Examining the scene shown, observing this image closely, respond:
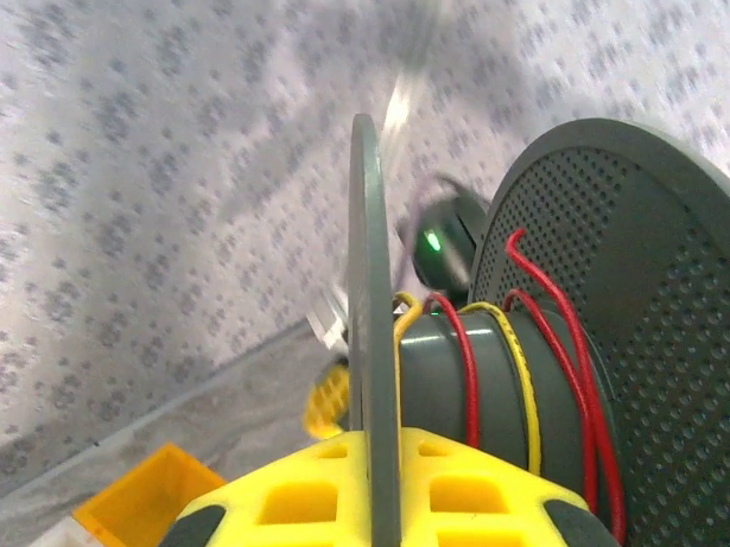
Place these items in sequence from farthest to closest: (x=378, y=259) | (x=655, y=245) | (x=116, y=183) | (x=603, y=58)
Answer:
(x=603, y=58) > (x=116, y=183) > (x=655, y=245) > (x=378, y=259)

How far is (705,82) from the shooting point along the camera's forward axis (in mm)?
651

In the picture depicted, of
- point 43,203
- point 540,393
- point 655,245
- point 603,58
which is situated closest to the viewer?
point 655,245

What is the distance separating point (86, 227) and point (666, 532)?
20.74 inches

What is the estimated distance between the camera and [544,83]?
0.757 meters

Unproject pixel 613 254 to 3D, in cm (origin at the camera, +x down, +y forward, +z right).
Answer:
(-0.5, 12.9, 7.0)

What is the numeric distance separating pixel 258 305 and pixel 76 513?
0.418m

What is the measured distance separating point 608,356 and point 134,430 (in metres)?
0.674

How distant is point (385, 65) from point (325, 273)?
419 mm

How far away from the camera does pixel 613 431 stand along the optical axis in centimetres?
12.6

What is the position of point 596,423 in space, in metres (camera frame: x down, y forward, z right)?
(0.041, 0.126, 0.064)

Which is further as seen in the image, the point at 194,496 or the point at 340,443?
the point at 194,496

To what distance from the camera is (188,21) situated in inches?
18.52

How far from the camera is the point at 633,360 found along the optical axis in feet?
0.397

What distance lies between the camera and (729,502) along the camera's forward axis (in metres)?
0.092

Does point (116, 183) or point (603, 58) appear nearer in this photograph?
point (116, 183)

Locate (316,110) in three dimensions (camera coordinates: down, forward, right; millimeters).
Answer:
(-246, 709, -74)

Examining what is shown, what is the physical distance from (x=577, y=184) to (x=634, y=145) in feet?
0.090

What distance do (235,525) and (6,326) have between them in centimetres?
51.8

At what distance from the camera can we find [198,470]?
532mm

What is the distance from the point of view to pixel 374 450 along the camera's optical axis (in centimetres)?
6.1

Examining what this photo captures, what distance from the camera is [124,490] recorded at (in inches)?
19.50

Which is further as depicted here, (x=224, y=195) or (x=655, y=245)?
(x=224, y=195)
